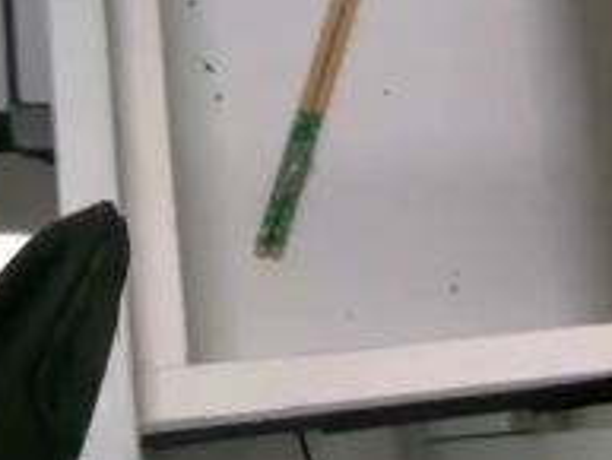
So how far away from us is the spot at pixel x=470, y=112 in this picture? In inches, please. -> 20.5
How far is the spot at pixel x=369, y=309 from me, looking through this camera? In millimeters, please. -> 497
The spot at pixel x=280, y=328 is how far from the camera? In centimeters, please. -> 49.6
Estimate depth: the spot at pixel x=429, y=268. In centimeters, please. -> 50.2
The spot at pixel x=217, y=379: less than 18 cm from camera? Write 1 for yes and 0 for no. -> 0
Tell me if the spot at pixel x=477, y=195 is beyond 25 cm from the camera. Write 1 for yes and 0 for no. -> 1
